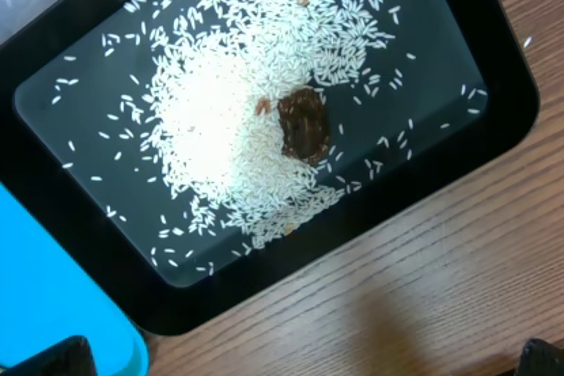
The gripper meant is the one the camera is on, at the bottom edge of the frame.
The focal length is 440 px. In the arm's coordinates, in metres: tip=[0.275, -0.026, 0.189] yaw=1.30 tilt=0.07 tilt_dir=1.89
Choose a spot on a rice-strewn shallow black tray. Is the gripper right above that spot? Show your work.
Rice-strewn shallow black tray: at (465, 95)
Where the gripper would land: (287, 144)
Error right in the image ≈ 0.110 m
Error up in the image ≈ 0.025 m
Image right, in the arm's axes = (cos(yaw), sin(yaw)) = (cos(1.30), sin(1.30)) = (0.267, 0.964)
Image up, in the arm's axes = (-sin(yaw), cos(yaw)) = (-0.964, 0.267)
Move = error right × image right + error up × image up = 0.110 × (0.267, 0.964) + 0.025 × (-0.964, 0.267) = (0.005, 0.113) m
Target = tip + move = (0.275, -0.026) + (0.005, 0.113) = (0.280, 0.087) m
Length of the move = √(0.005² + 0.113²) = 0.113 m
Lined up (within 0.02 m)? 0.113 ≥ 0.02, so no
